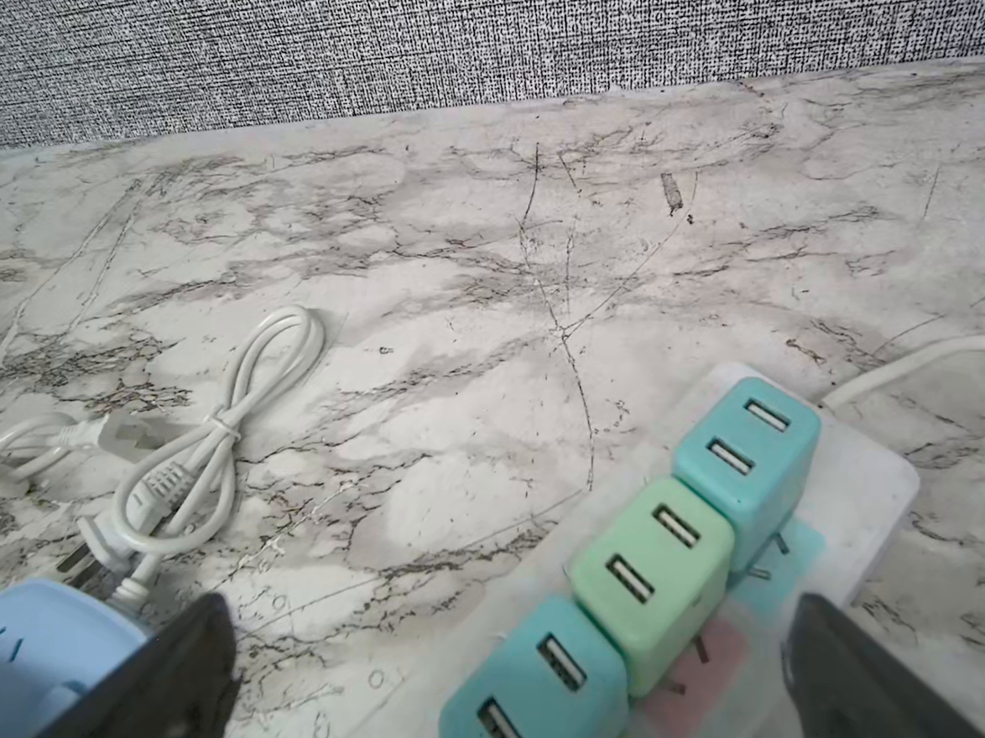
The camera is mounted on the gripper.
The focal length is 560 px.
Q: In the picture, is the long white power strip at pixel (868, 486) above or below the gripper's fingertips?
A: above
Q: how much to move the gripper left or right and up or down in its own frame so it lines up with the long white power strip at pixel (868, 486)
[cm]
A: right: 11.9, down: 4.8
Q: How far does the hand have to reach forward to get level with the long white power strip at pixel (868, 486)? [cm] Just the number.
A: 8.5
